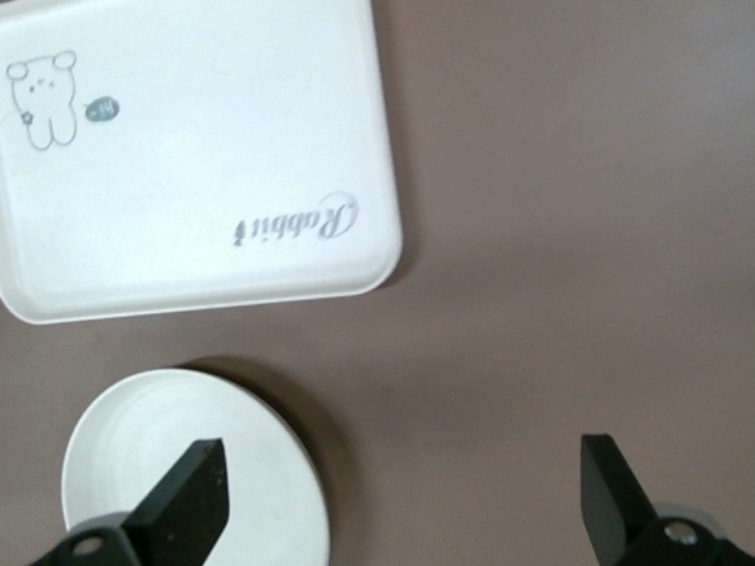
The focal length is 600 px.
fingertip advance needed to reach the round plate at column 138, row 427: 24 centimeters
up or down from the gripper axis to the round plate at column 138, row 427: down
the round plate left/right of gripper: left
